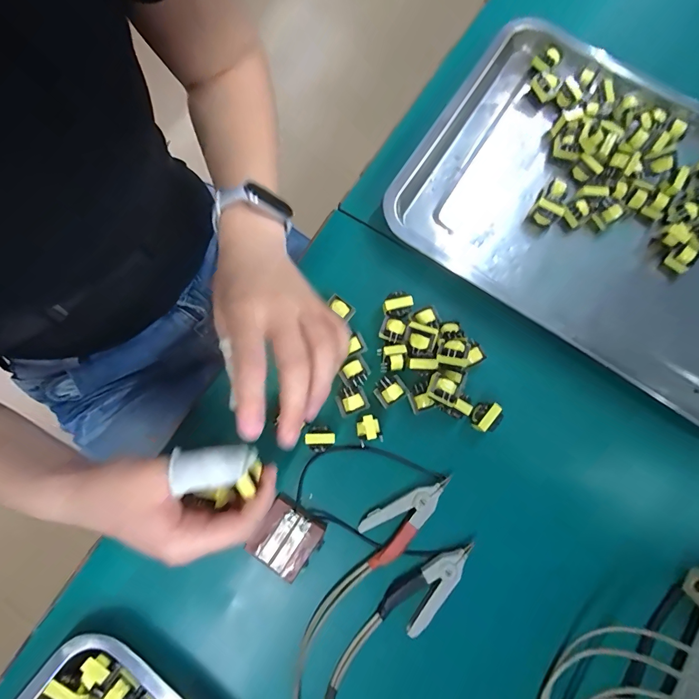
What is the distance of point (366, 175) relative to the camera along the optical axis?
38.1 cm

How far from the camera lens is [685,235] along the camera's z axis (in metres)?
0.35

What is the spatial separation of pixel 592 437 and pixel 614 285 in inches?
7.62

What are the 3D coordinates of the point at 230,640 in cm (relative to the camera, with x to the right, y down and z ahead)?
(-9.7, 23.9, 31.0)

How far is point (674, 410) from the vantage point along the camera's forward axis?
0.32 metres

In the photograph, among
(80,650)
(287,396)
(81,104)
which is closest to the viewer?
(287,396)

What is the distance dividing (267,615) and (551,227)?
0.44 metres

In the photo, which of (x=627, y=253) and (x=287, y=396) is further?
(x=627, y=253)

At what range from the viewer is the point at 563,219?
14.51 inches

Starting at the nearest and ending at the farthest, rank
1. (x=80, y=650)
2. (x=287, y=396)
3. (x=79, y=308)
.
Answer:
(x=287, y=396) → (x=80, y=650) → (x=79, y=308)

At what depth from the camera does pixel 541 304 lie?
1.096 feet

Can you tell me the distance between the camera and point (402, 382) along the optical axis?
330 mm

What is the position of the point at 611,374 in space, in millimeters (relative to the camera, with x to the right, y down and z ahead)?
(226, 21, 327)

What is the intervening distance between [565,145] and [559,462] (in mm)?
352

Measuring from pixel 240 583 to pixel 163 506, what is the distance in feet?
0.42

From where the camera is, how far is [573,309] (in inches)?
13.30

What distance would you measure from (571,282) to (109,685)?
50.3cm

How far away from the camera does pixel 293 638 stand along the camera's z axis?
0.31m

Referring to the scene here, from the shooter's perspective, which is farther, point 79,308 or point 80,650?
point 79,308

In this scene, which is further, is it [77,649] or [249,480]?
[77,649]

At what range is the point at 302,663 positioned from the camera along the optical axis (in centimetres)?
30.2

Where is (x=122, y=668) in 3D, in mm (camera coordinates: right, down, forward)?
(-171, 240, 286)

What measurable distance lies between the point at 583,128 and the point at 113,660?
1.987ft
